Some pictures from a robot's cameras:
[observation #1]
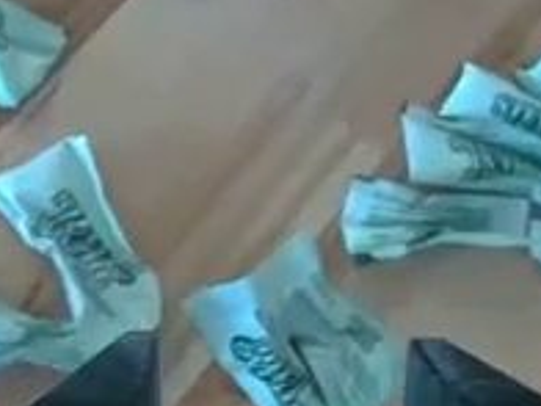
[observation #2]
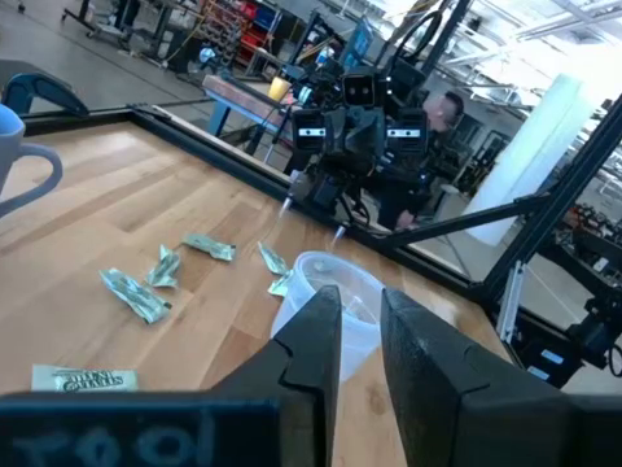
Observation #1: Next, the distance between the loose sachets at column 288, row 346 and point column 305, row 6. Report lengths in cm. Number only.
10.1
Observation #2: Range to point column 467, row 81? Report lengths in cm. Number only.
491.9
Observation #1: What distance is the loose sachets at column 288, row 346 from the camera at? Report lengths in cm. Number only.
25.8
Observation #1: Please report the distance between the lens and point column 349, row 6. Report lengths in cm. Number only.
27.7
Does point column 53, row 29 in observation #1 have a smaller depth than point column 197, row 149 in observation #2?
Yes
